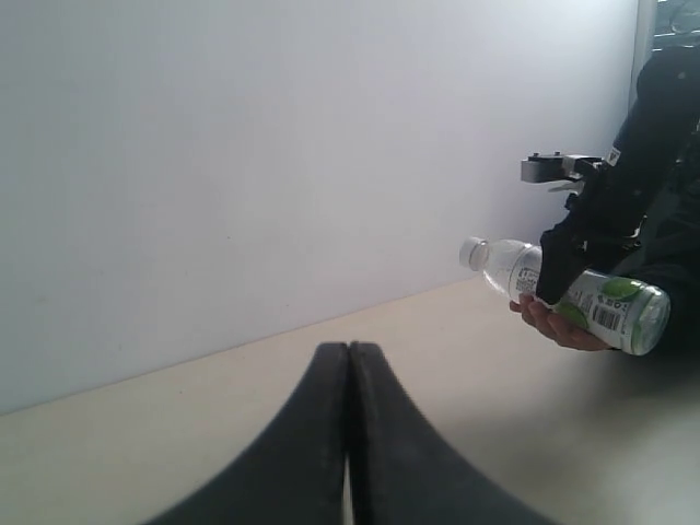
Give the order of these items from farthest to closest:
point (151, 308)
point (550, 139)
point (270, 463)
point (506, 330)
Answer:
point (550, 139) → point (506, 330) → point (151, 308) → point (270, 463)

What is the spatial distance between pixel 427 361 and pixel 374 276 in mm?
230

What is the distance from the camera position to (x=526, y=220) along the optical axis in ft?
3.827

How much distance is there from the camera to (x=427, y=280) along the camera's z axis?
3.321 feet

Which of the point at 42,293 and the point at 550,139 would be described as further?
the point at 550,139

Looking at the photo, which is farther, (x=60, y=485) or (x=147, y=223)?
(x=147, y=223)

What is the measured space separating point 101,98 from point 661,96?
550 millimetres

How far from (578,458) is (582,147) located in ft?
2.909

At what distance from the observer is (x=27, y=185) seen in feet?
1.925

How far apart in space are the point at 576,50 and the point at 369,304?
69.8 centimetres

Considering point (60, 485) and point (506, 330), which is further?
point (506, 330)

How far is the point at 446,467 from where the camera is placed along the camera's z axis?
7.1 cm

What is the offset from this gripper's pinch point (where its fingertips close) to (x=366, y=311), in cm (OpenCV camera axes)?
(3.1, 9.4, 81.0)

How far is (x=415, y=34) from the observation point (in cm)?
86.3

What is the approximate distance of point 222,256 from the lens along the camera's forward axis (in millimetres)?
744

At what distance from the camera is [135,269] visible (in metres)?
0.676

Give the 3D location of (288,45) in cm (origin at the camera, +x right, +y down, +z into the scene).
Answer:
(-8.1, -26.2, 73.5)

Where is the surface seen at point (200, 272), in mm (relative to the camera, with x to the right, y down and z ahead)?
(-200, 47, 730)

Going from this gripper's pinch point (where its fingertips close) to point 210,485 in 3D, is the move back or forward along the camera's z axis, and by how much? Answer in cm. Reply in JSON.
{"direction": "back", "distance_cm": 5.4}

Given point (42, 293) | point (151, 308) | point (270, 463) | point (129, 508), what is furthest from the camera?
point (151, 308)

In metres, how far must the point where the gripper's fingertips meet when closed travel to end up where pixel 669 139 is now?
0.344

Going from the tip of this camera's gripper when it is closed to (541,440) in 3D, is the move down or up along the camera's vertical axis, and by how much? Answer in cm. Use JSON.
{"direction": "down", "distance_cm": 17.2}

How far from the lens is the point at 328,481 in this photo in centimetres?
6.8

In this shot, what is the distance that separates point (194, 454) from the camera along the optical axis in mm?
542

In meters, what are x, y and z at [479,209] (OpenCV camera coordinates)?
(0.259, -0.057, 1.059)

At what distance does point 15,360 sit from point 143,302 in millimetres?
149
